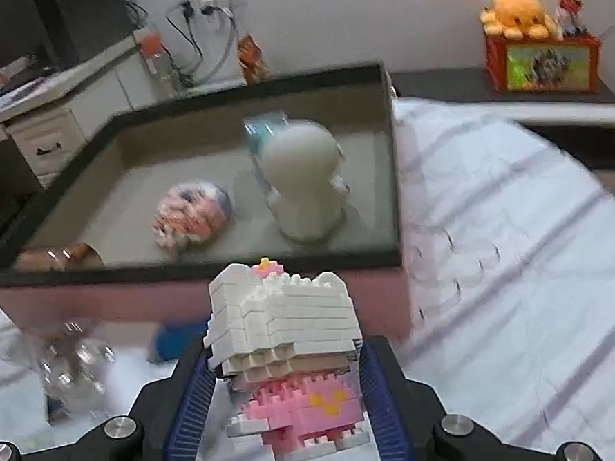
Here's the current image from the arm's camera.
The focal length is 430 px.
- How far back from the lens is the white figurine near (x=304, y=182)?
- 24.2 cm from the camera.
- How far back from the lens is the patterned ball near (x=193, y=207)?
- 29.0 cm from the camera.
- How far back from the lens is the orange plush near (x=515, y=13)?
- 87.1 cm from the camera.
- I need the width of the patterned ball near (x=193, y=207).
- My estimate is 5.9 cm.
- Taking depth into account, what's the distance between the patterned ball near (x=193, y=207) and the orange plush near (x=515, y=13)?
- ~104.5 cm
